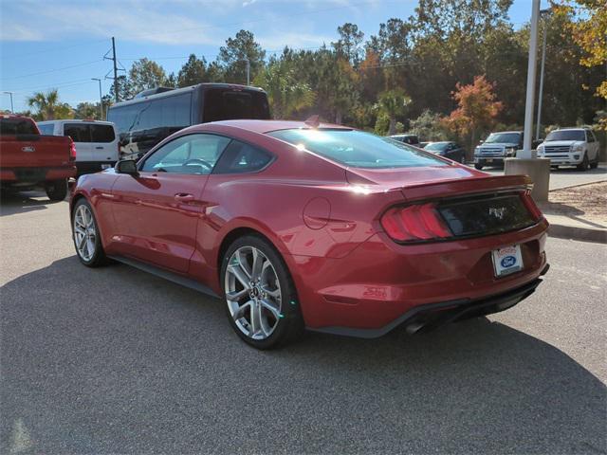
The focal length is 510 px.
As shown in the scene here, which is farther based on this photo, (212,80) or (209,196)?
(212,80)

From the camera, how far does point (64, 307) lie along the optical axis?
165 inches

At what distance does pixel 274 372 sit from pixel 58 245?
477 cm

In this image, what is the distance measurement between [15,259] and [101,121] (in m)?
9.16

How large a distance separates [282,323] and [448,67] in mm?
56709

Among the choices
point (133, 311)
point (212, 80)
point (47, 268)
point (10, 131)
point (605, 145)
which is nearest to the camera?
point (133, 311)

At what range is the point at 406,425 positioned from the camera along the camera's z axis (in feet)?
8.13

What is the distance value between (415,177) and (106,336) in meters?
2.39

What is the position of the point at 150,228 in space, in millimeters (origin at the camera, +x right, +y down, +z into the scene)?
(-1314, 12, 4336)

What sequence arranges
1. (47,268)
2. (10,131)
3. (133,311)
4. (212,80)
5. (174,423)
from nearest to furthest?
(174,423), (133,311), (47,268), (10,131), (212,80)

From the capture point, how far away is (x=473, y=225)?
2885 mm

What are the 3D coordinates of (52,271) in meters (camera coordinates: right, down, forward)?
(-2.63, 0.46, 5.30)

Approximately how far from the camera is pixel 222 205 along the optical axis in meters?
3.53

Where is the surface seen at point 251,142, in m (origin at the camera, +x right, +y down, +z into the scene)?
(-0.38, -0.62, 3.67)

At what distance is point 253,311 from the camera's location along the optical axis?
3.37 metres

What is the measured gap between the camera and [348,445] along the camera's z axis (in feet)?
7.61

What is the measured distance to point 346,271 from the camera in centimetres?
280

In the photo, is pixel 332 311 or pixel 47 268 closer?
pixel 332 311

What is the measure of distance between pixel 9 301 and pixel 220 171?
2268 millimetres

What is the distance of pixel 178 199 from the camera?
3.97 meters

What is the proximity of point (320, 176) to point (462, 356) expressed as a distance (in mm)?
1459

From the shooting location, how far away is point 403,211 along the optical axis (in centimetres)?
273

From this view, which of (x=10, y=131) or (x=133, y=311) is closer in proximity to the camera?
(x=133, y=311)
